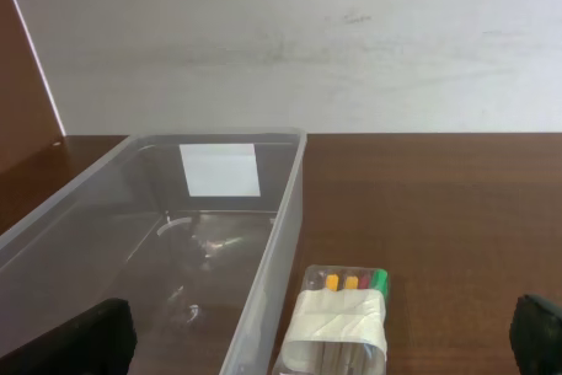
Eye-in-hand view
The planar move that aligns the end effector with the container @ (331, 362) is zero centimetres right and sixteen centimetres down.
The remaining forward travel before the fingers are even with the container @ (331, 362) is twelve centimetres.
